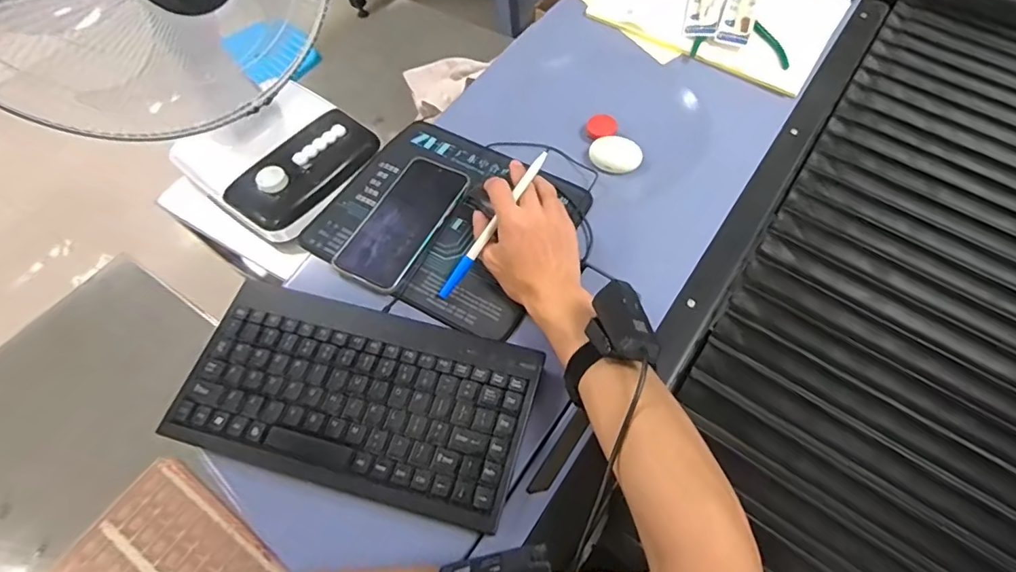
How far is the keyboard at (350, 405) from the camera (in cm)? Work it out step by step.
Edges: (202, 352), (519, 445)
True size across the view: about 28.8 cm
Size in pixels = sqrt((519 - 202)^2 + (445 - 352)^2) = 330 px
Focal length: about 520 px
Distance from the camera = focal length * true size / size in pixels = 520 * 28.8 / 330 = 45.4 cm
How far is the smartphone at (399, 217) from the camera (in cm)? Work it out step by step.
Edges: (441, 165), (358, 280)
True size across the view: about 15.2 cm
Size in pixels = sqrt((441 - 358)^2 + (280 - 165)^2) = 142 px
Distance from the camera = focal length * true size / size in pixels = 520 * 15.2 / 142 = 55.7 cm
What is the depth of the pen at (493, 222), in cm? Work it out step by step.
Edges: (545, 151), (441, 298)
True size across the view: about 17.6 cm
Size in pixels = sqrt((545 - 441)^2 + (298 - 151)^2) = 180 px
Distance from the camera = focal length * true size / size in pixels = 520 * 17.6 / 180 = 50.8 cm
